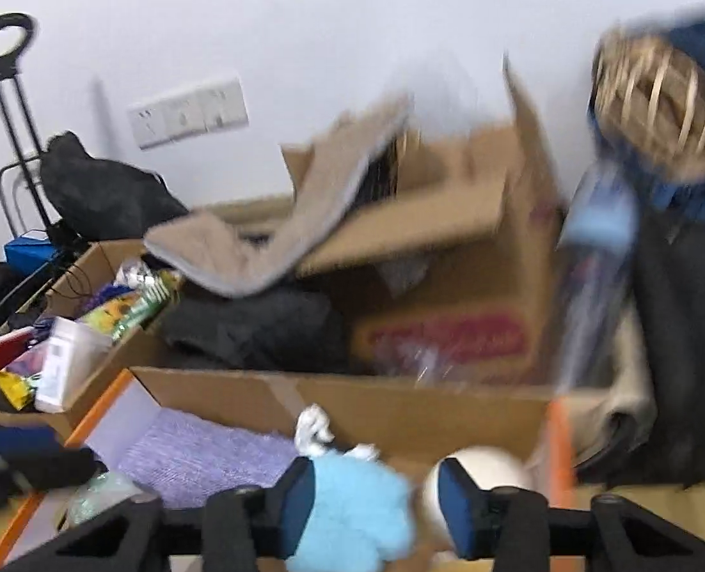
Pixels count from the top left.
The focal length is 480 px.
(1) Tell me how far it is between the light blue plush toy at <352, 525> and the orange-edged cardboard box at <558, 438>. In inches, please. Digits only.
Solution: 5.0
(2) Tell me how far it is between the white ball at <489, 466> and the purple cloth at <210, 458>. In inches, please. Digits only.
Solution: 7.5
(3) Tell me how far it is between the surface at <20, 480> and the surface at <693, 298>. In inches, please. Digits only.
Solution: 18.7
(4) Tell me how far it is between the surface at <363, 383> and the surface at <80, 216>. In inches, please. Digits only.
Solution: 24.8
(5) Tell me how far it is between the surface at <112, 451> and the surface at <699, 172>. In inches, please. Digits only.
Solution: 27.8
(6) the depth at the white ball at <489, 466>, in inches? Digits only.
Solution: 10.3
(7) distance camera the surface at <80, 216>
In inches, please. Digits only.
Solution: 27.2
